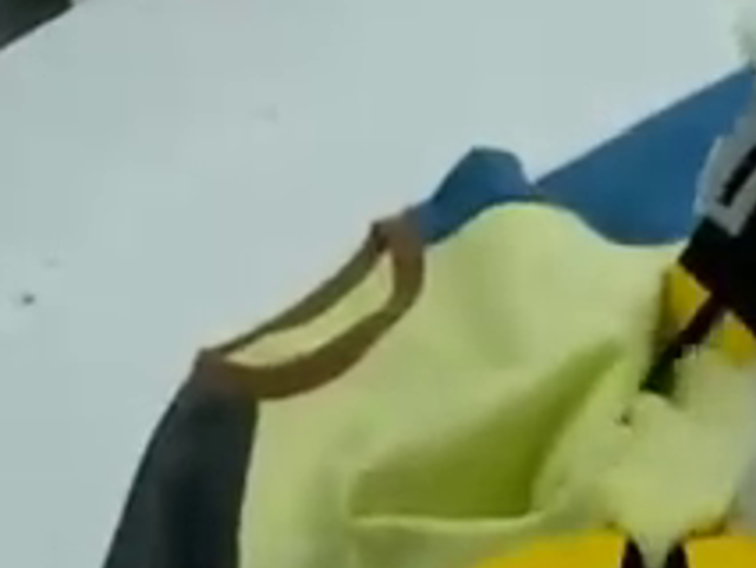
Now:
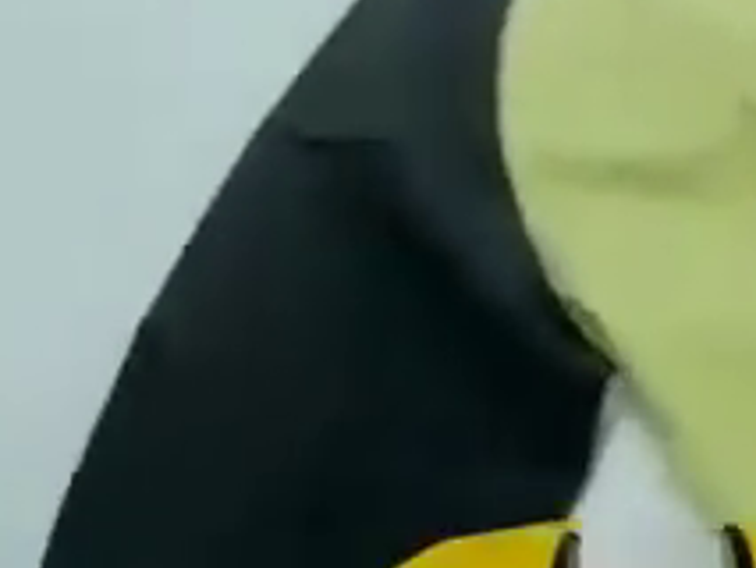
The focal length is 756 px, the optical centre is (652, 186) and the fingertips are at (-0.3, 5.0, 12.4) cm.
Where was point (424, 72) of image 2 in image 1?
[179, 567]
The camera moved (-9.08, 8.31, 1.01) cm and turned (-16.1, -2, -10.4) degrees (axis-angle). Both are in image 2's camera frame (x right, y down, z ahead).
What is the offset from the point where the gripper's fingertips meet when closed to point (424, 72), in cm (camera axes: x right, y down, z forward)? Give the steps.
Match in image 1: (179, 567)
Lens distortion: too large to triangulate
Depth ≈ 25.3 cm
Right of the camera ≈ -8.0 cm
Down from the camera ≈ -4.0 cm
Offset = (right, down, depth) − fingertips = (-8.0, -4.0, 25.3) − (-0.3, 5.0, 12.4) = (-7.7, -9.0, 12.9) cm
Would closing now pinch that exact spot? no
